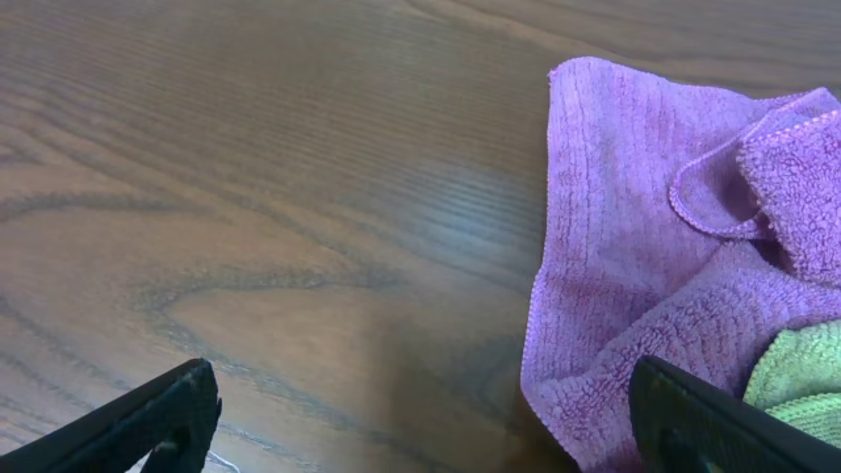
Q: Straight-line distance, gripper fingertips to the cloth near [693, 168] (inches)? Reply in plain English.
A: From the end effector fingertips to the cloth near [693, 168] it is 7.9in.
